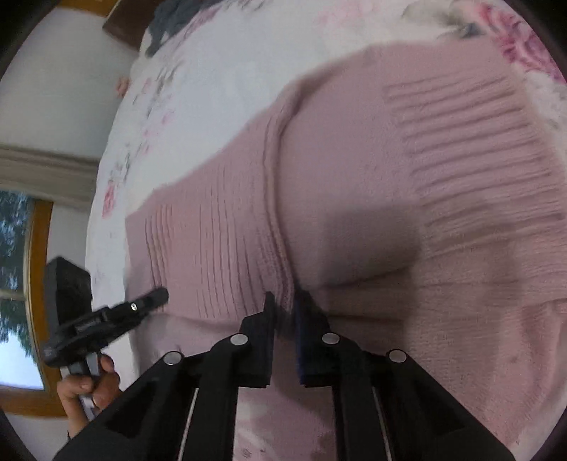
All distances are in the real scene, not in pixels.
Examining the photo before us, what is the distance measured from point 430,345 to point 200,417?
0.085 m

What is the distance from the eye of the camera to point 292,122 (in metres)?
0.129

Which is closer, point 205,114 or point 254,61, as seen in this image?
point 254,61

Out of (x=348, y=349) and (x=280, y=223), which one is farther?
(x=280, y=223)

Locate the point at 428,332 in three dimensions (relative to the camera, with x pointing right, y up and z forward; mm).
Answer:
(58, -36, 68)

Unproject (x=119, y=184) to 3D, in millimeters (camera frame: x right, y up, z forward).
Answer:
(-410, 143, 419)

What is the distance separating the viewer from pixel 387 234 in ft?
0.279

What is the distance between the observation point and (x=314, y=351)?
67mm

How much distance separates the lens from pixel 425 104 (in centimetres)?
7.3

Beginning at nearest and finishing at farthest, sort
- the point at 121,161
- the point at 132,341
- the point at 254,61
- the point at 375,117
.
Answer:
the point at 375,117
the point at 254,61
the point at 132,341
the point at 121,161

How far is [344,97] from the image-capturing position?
10.5 centimetres

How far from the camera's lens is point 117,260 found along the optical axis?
1.084 ft

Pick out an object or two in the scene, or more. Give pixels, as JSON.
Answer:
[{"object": "window", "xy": [17, 284]}]

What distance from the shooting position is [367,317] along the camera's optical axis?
8.7 cm

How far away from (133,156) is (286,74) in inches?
16.62

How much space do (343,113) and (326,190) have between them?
48mm

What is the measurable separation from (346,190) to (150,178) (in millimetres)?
309

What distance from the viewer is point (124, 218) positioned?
32.2cm
